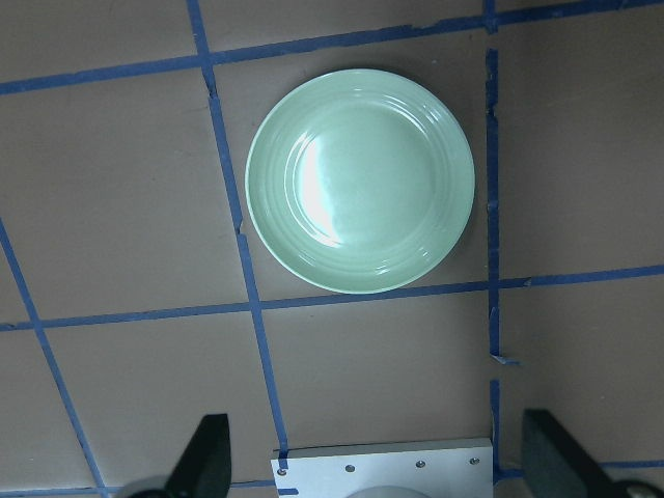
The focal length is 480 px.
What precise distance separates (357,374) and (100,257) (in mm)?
291

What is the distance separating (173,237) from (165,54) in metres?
0.166

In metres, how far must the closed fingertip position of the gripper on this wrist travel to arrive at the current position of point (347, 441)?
0.423

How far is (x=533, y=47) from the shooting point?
0.392 meters

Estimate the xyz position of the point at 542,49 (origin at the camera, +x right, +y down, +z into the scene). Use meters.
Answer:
(0.169, -0.165, 0.393)

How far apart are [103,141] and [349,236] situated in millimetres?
242

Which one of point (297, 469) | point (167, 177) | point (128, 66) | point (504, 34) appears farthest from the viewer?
point (297, 469)

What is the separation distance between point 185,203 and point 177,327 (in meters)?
0.137

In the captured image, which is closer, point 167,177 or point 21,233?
point 167,177

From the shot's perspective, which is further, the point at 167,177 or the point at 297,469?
the point at 297,469

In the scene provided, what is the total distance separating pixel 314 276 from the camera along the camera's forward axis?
0.463 meters

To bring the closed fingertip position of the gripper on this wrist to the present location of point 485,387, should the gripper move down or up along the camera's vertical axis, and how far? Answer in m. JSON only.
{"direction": "down", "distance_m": 0.089}

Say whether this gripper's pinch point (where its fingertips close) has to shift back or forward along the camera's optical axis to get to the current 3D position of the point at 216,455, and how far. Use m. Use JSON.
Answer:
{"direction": "back", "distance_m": 0.027}

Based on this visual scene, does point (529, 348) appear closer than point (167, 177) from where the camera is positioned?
No

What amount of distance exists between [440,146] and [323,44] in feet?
0.430

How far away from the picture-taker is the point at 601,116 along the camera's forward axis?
409mm

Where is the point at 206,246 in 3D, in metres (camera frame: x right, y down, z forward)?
(-0.126, -0.005, 0.474)

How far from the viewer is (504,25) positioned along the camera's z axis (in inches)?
15.26

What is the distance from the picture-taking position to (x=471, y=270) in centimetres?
46.7

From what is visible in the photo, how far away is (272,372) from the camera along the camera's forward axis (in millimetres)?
524

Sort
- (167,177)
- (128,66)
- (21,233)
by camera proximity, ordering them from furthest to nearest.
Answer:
(21,233) → (167,177) → (128,66)

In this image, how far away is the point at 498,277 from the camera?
469 millimetres

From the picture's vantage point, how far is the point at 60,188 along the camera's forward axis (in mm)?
459

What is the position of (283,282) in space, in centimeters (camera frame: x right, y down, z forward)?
(-5.1, 3.2, 48.4)

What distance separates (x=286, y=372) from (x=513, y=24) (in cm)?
39.5

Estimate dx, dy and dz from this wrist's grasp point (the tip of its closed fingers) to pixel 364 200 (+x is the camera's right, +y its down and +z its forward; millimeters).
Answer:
(15, -104, 282)

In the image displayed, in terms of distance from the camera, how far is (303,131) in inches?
16.55
